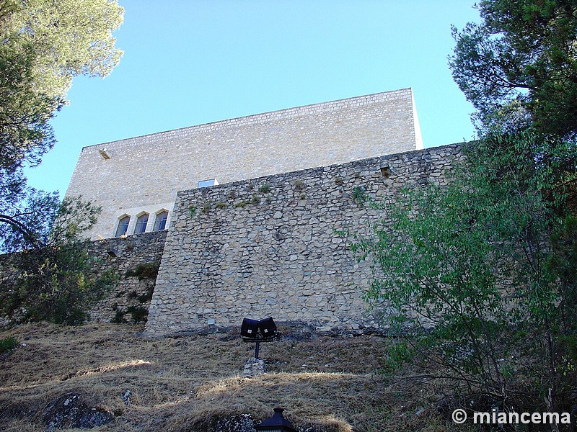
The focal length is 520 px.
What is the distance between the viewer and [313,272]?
11.7 m

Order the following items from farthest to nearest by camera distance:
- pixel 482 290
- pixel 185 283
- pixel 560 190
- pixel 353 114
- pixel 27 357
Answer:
pixel 353 114
pixel 185 283
pixel 27 357
pixel 560 190
pixel 482 290

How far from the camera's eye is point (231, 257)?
1277 centimetres

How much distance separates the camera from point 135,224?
21.0m

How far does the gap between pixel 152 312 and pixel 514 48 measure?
32.4 ft

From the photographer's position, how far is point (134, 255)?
15.1 meters

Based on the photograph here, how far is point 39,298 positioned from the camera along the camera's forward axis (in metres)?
10.3

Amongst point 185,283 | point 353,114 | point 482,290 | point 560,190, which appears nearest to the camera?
point 482,290

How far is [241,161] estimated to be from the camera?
820 inches

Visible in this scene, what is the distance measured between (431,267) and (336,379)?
2497 mm

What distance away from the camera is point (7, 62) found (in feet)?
37.4

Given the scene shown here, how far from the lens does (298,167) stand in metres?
19.5

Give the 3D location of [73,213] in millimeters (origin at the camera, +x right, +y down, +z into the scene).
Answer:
(-4980, -58, 11961)

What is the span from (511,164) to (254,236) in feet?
20.8

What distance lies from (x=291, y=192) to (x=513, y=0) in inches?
253

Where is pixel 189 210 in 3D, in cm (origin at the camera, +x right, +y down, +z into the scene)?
(-269, -15, 1405)

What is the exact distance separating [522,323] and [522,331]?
0.53ft

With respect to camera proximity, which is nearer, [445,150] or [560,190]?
[560,190]

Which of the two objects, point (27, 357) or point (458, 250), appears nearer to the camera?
point (458, 250)

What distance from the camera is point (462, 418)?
6207 mm

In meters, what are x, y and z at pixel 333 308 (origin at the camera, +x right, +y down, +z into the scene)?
(0.97, 1.99, 11.08)

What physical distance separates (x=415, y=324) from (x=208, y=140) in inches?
650

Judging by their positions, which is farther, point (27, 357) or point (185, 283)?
point (185, 283)
